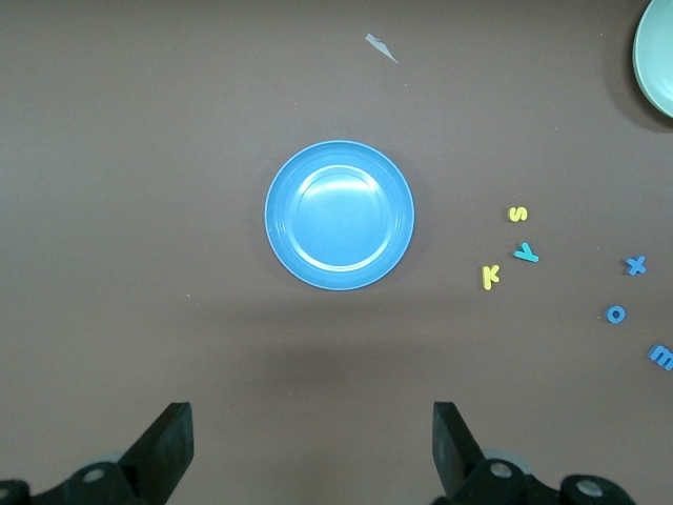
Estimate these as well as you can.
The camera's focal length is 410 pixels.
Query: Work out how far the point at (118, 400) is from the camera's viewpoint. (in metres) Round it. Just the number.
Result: 0.59
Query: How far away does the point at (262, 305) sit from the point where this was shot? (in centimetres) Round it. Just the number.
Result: 58
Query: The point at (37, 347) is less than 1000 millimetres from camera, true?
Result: yes
